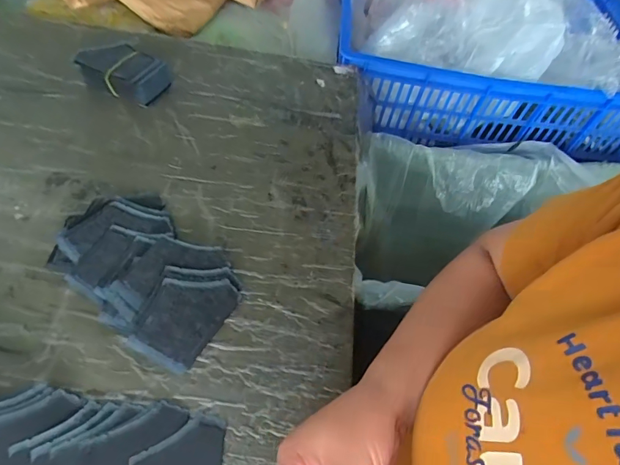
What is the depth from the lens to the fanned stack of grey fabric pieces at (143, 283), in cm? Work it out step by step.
Edges: (68, 217), (212, 337)
Physical size across the view ≈ 20.9 cm
Size in pixels = √((212 − 68)² + (337 − 217)²) = 187 px
Focal length ≈ 420 px
Depth = focal length × physical size ÷ size in pixels = 420 × 20.9 ÷ 187 = 46.9 cm
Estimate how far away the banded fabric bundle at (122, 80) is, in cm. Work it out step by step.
Edges: (78, 52), (167, 88)
Physical size across the view ≈ 14.1 cm
Size in pixels = √((167 − 78)² + (88 − 52)²) = 96 px
Depth = focal length × physical size ÷ size in pixels = 420 × 14.1 ÷ 96 = 61.7 cm
